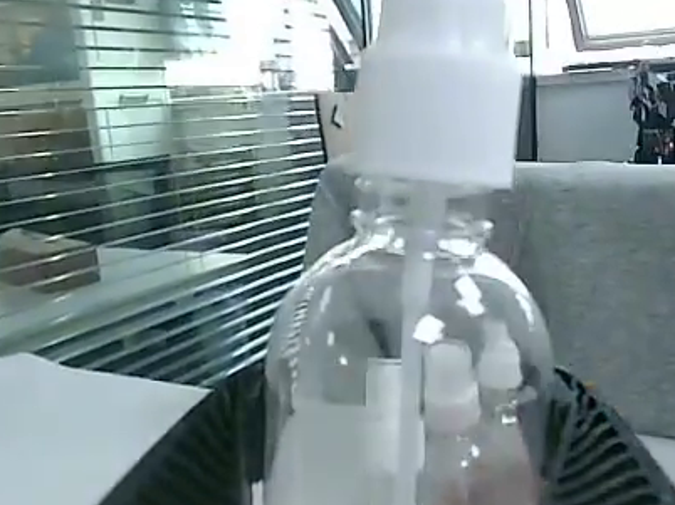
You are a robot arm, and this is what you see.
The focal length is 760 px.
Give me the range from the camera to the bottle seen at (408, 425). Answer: ~4.3 inches
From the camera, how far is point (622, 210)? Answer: ~18.6 inches
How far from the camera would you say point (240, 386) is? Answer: ~4.8 inches
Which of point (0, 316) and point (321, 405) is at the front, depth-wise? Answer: Point (321, 405)
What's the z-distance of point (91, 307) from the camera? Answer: ~41.7 inches
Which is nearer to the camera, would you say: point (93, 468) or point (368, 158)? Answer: Point (368, 158)
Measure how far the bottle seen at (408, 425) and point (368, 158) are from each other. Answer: ~1.5 inches
